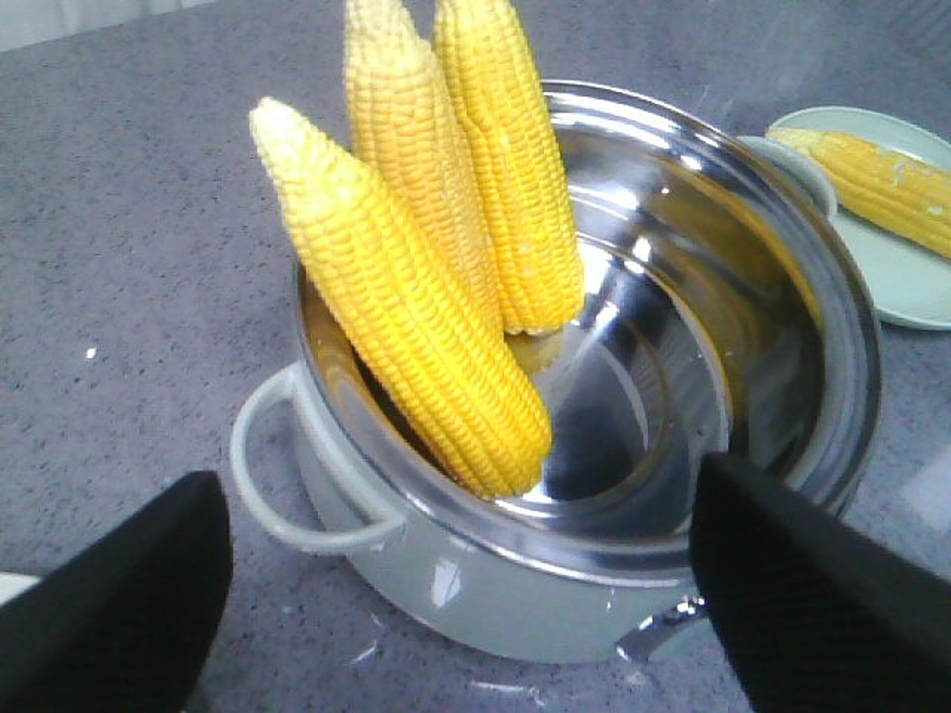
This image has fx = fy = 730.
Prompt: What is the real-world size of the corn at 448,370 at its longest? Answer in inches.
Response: approx. 7.2 in

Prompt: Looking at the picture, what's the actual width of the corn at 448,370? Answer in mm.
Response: approx. 45 mm

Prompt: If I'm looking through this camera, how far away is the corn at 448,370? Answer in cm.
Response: approx. 27.3 cm

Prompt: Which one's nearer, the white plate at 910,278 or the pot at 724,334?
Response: the pot

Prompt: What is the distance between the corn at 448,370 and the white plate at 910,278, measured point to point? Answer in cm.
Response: approx. 39.0 cm

